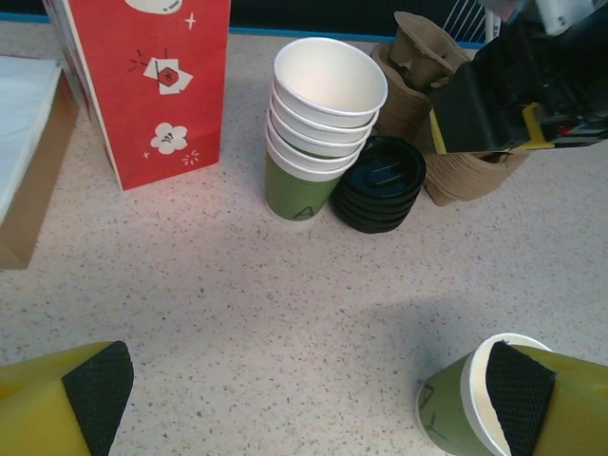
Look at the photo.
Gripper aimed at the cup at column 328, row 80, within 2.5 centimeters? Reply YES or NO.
NO
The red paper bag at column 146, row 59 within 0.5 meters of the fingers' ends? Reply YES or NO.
YES
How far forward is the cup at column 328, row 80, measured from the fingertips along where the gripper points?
Around 25.7 centimeters
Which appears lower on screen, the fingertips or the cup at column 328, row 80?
The fingertips
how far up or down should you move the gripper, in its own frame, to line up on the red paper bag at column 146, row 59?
6.0 centimeters up
